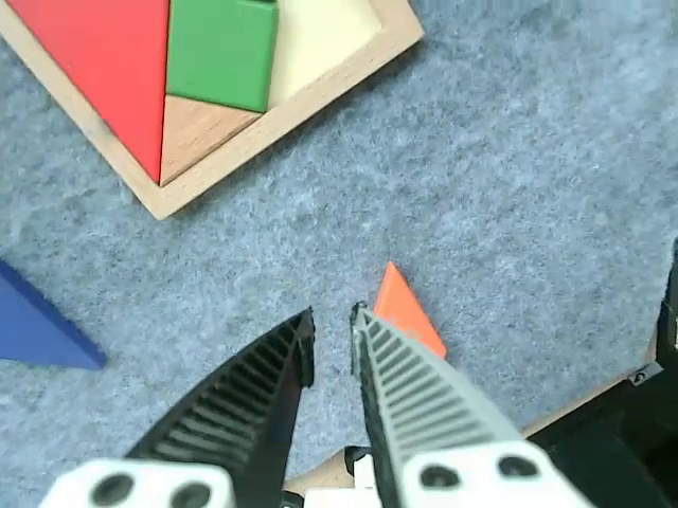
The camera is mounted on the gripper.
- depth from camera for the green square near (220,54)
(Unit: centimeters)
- 16.5 centimeters
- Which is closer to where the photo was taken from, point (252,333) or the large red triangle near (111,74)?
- The large red triangle near (111,74)
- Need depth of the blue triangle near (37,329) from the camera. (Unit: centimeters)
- 20.7 centimeters
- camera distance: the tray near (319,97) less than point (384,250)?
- Yes
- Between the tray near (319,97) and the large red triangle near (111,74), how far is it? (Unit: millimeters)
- 73 millimeters
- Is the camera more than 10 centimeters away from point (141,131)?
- Yes
